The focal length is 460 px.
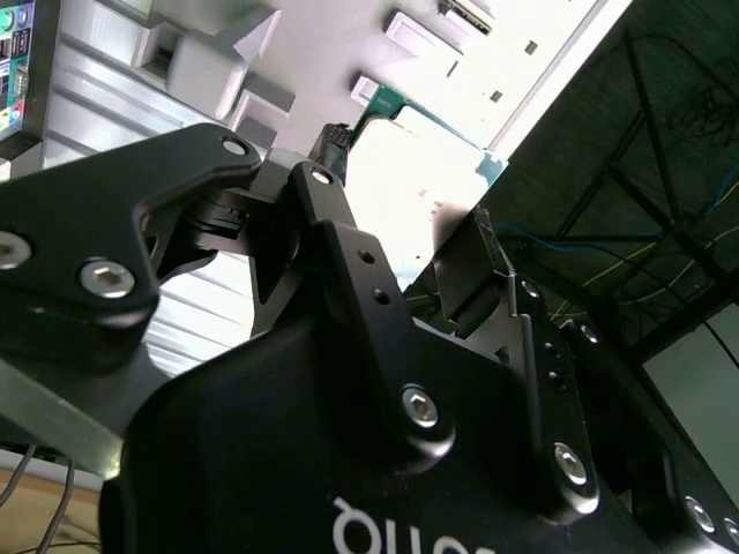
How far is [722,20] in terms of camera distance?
1.043m

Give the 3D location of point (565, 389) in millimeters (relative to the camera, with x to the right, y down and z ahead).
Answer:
(40, 23, 92)

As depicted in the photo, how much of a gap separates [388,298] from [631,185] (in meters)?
1.246

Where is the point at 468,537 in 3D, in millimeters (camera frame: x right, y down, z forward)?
(14, 37, 64)

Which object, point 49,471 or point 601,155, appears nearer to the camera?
point 49,471

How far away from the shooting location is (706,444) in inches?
43.10

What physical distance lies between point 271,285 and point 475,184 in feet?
0.246

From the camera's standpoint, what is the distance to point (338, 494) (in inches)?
2.37

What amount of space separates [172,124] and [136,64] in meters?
0.072

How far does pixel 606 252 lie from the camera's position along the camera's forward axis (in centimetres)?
137.7

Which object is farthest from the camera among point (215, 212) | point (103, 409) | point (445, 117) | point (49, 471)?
point (49, 471)

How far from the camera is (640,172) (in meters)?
1.253

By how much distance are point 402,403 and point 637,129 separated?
1375 millimetres

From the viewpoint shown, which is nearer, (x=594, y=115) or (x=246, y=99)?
(x=246, y=99)

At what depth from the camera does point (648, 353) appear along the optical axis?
1.218 metres

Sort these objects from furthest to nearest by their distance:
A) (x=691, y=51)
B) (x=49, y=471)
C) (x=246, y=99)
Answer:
(x=691, y=51)
(x=49, y=471)
(x=246, y=99)

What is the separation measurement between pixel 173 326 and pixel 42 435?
458mm

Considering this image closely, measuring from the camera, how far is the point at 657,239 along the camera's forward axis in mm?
1061

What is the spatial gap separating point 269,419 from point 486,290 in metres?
0.089

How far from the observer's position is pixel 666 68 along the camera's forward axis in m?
1.100

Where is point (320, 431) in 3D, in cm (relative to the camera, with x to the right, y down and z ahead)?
(-0.7, 2.3, 6.7)

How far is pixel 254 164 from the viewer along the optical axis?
10.7 centimetres

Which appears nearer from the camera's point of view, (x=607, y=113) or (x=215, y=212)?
(x=215, y=212)
